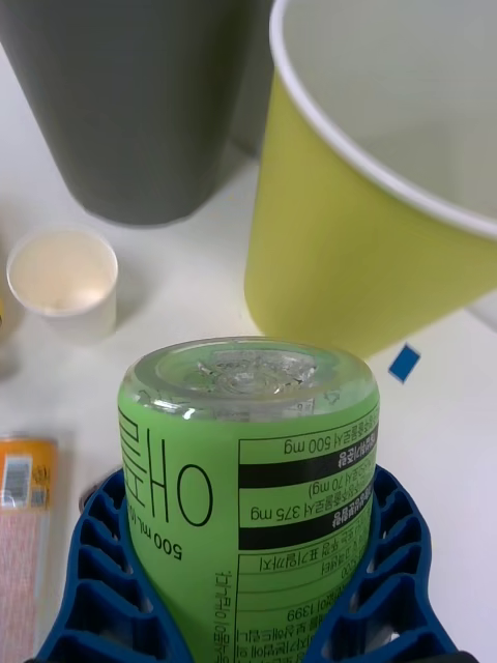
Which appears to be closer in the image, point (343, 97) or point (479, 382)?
point (343, 97)

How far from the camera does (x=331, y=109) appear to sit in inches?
11.38

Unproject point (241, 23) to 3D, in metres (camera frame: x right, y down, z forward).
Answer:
(-0.003, -0.195, 0.254)

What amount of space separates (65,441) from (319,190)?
0.847ft

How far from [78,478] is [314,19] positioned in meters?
0.337

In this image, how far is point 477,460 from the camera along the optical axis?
0.362m

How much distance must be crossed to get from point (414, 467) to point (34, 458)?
297mm

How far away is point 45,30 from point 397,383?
1.201ft

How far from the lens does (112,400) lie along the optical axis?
1.073ft

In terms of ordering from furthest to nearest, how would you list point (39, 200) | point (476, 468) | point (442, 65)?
point (39, 200) → point (476, 468) → point (442, 65)

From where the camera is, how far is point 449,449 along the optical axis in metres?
0.361

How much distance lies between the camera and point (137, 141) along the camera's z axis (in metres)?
0.300

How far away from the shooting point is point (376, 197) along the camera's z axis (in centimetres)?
16.3

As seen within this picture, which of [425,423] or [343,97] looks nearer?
[343,97]

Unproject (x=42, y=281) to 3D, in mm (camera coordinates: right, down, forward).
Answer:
(-157, -39, 311)

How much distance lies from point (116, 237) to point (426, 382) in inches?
12.83

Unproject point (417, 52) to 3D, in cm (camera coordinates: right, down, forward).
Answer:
(11.5, -19.0, 27.2)

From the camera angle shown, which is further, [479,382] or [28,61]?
[479,382]

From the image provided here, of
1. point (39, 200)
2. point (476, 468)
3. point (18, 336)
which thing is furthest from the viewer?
point (39, 200)

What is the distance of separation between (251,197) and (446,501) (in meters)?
0.347

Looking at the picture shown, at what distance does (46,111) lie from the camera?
0.296m

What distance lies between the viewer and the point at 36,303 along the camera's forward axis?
302mm

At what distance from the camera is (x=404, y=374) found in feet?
1.256
